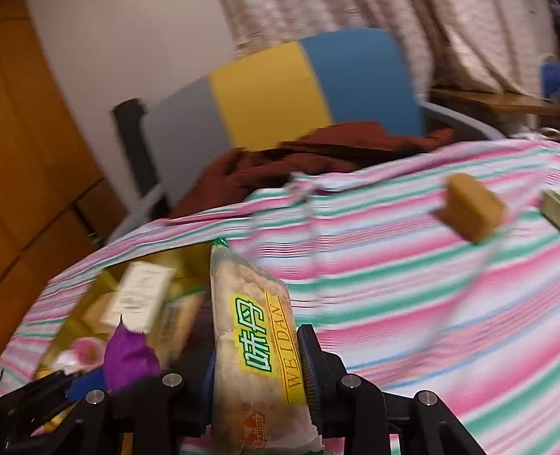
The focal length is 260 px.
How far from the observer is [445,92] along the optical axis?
86.5 centimetres

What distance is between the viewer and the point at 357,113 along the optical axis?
0.87 metres

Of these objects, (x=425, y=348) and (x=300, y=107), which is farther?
(x=300, y=107)

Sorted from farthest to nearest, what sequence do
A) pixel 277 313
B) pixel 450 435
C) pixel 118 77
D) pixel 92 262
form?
1. pixel 118 77
2. pixel 92 262
3. pixel 277 313
4. pixel 450 435

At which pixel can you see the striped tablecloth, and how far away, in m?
(431, 304), 0.194 m

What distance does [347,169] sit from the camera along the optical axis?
53.1cm

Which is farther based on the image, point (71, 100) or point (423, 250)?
point (71, 100)

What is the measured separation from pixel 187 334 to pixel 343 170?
44.1 centimetres

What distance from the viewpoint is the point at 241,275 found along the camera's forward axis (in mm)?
121

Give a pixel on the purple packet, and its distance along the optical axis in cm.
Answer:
(130, 357), 12.3 cm

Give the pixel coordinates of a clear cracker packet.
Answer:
(256, 342)

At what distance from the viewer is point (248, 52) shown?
38.40 inches

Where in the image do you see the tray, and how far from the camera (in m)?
(108, 279), 0.374 m

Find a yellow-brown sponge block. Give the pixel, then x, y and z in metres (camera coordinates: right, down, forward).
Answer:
(471, 211), at (0.207, -0.025, 0.227)

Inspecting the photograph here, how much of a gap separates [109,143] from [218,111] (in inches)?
30.99

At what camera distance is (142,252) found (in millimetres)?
483

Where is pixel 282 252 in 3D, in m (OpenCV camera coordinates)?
(0.003, 0.030, 0.319)

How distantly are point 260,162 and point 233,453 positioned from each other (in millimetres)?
640

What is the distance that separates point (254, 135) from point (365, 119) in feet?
1.36

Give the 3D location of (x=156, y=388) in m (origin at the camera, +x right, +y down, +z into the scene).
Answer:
(-0.038, 0.049, 0.062)

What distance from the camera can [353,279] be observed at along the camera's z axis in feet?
0.82

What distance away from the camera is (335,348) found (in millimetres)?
190
